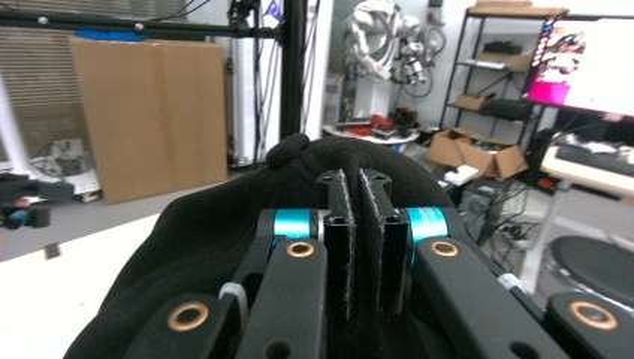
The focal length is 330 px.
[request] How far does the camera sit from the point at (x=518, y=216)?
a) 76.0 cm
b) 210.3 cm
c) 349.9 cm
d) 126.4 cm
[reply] b
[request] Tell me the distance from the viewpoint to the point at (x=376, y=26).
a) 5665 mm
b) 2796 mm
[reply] b
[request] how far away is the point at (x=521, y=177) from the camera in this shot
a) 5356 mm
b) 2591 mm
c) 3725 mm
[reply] b
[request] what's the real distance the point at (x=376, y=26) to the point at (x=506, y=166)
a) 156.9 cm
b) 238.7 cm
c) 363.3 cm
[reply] a
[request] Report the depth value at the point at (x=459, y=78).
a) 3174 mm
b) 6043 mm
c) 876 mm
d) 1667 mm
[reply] a
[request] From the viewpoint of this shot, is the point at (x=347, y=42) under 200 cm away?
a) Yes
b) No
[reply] b
